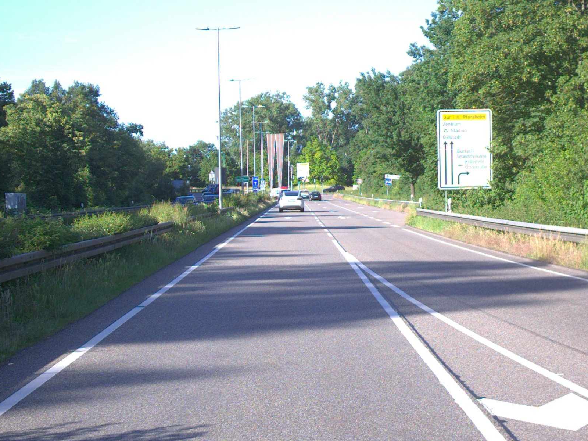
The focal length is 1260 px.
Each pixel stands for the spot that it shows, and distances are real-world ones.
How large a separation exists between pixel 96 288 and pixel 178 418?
974 cm

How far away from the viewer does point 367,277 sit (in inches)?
940

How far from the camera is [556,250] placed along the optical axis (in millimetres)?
28768

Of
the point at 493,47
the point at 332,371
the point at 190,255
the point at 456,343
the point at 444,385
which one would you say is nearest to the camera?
the point at 444,385

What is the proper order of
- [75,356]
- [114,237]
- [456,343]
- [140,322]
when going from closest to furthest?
[75,356] → [456,343] → [140,322] → [114,237]

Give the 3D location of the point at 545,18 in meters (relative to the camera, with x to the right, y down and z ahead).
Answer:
(9.50, -7.60, 47.49)

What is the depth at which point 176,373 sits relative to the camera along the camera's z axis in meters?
11.0

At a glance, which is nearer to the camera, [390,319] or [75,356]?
[75,356]

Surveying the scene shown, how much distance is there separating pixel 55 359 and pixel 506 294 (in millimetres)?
9709

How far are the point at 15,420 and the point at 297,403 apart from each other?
2.11 metres

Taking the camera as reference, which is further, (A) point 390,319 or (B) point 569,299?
(B) point 569,299

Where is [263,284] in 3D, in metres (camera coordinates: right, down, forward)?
(-0.53, 1.10, 21.85)

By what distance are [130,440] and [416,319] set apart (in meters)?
8.32

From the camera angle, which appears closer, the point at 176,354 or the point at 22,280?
the point at 176,354

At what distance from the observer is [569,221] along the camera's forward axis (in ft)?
112

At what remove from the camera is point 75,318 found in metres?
15.7

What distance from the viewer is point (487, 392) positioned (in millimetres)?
10117

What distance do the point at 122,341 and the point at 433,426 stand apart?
18.0 feet

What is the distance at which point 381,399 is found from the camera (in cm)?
973

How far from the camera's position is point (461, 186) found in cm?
5123

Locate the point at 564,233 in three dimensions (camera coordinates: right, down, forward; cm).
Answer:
(629, 29, 2924)

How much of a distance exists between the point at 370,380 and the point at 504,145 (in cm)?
4113

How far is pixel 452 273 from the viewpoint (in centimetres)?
2483
